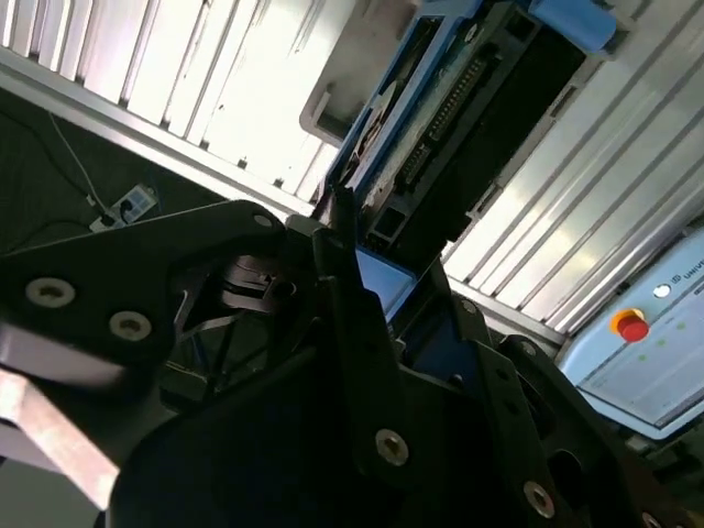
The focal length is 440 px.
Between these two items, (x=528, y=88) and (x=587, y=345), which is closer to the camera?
(x=528, y=88)

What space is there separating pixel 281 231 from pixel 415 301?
0.05 m

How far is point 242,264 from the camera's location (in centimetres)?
10.0

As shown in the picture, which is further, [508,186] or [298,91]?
[508,186]

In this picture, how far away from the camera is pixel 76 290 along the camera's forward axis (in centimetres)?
6.6

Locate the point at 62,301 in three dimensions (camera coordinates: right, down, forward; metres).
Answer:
(-0.042, 0.006, 0.063)

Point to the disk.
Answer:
(473,99)

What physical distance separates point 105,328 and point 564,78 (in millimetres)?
109

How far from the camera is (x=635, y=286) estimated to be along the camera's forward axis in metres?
0.46

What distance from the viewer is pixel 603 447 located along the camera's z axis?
0.09m

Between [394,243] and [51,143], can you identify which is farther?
[51,143]

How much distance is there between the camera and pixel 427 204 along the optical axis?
4.74 inches

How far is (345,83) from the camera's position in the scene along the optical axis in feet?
1.25

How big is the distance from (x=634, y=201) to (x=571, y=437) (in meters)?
0.43

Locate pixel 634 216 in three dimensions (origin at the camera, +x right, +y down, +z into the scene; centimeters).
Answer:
(29.4, -4.7, 44.8)

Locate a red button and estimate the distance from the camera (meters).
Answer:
(629, 326), 0.457 meters

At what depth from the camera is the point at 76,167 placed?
4.038ft

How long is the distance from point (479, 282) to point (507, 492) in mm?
440

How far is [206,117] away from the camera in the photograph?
0.40 metres
